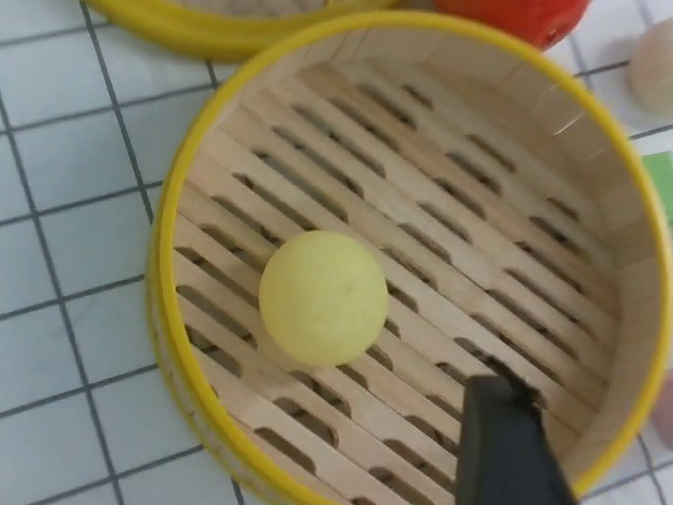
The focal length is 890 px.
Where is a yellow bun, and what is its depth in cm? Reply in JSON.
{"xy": [321, 299], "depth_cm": 34.9}
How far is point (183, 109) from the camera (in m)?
0.422
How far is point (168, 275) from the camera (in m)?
0.337
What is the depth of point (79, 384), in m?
0.386
